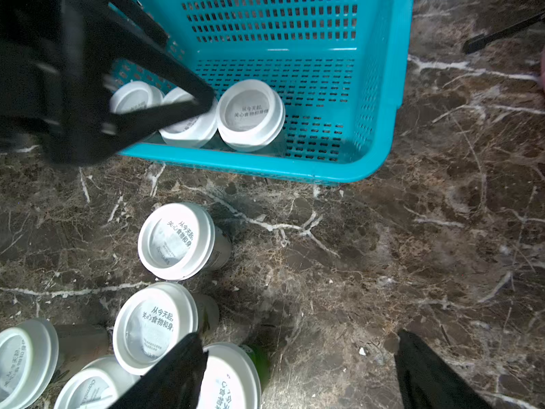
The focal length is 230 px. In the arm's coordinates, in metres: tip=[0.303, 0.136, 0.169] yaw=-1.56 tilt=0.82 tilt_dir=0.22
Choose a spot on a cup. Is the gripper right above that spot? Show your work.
Cup: at (183, 246)
Going straight down, the gripper lands at: (330, 313)
Gap right in the image: about -0.134 m
Gap up in the image: about 0.057 m
Image right, in the arm's axes = (cos(yaw), sin(yaw)) = (cos(-1.56), sin(-1.56)) = (0.011, -1.000)
Image up, in the arm's axes = (-sin(yaw), cos(yaw)) = (1.000, 0.011)
Move = gap right * image right + gap up * image up = -0.134 * (0.011, -1.000) + 0.057 * (1.000, 0.011) = (0.056, 0.135) m
New position = tip + move = (0.303, 0.136) + (0.056, 0.135) = (0.359, 0.271) m
Distance to move = sqrt(0.056^2 + 0.135^2) = 0.146 m
Lined up (within 0.02 m)? 0.146 >= 0.02, so no
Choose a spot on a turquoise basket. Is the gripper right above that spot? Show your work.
Turquoise basket: at (326, 50)
Going straight down, the gripper lands at: (330, 313)
Gap right in the image: about 0.009 m
Gap up in the image: about 0.329 m
Image right, in the arm's axes = (cos(yaw), sin(yaw)) = (cos(-1.56), sin(-1.56)) = (0.011, -1.000)
Image up, in the arm's axes = (-sin(yaw), cos(yaw)) = (1.000, 0.011)
Move = gap right * image right + gap up * image up = 0.009 * (0.011, -1.000) + 0.329 * (1.000, 0.011) = (0.329, -0.005) m
New position = tip + move = (0.303, 0.136) + (0.329, -0.005) = (0.632, 0.131) m
Distance to move = sqrt(0.329^2 + (-0.005)^2) = 0.329 m
Lined up (within 0.02 m)? 0.329 >= 0.02, so no
